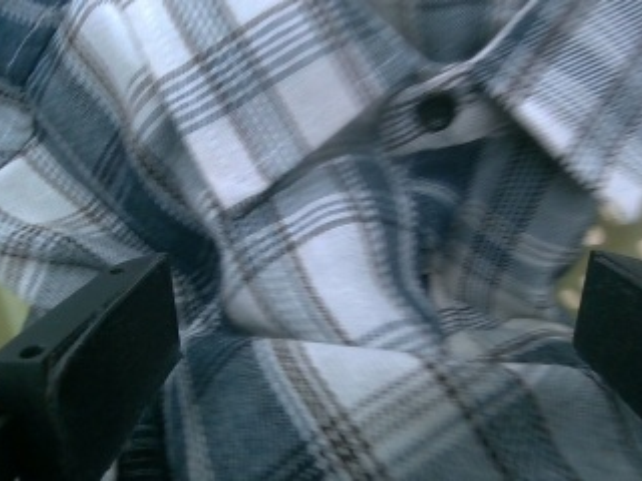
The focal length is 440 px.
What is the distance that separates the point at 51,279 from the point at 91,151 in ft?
0.135

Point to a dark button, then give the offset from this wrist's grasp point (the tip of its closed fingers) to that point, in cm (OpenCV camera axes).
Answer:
[436,111], offset (1.7, -4.1, 0.0)

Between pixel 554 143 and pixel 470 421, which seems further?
pixel 554 143

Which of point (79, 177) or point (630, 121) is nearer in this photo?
point (630, 121)

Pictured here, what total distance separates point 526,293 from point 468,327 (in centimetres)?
2.3

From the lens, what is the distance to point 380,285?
0.092m

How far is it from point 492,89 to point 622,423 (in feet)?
0.253

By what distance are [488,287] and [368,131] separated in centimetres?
7.5

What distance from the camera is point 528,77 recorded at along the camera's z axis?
103mm

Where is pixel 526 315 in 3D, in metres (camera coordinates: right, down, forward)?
(0.072, 0.026, 0.150)

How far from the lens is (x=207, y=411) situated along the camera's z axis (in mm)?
87

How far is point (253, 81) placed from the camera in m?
0.103

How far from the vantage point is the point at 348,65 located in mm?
104

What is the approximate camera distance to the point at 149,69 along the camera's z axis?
4.28 inches

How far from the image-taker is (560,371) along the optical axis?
0.261 feet

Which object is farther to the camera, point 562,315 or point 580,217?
point 562,315

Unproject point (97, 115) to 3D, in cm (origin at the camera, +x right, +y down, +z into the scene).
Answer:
(-6.2, -3.5, 12.2)

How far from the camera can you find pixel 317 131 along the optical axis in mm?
102
